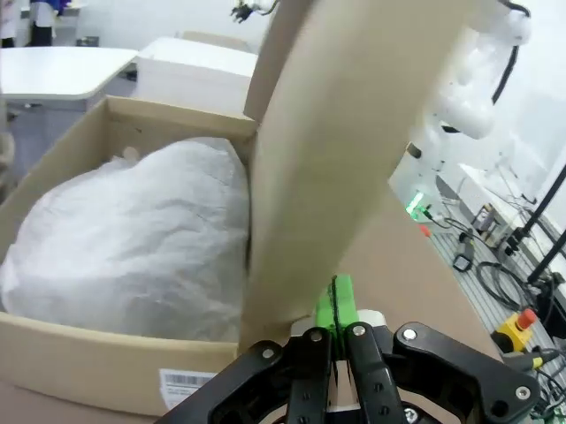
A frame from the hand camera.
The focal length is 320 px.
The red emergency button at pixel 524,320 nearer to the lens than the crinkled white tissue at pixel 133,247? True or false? false
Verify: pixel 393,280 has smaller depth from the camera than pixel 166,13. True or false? true
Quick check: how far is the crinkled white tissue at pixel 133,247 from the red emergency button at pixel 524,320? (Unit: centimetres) roughly 74.5 cm
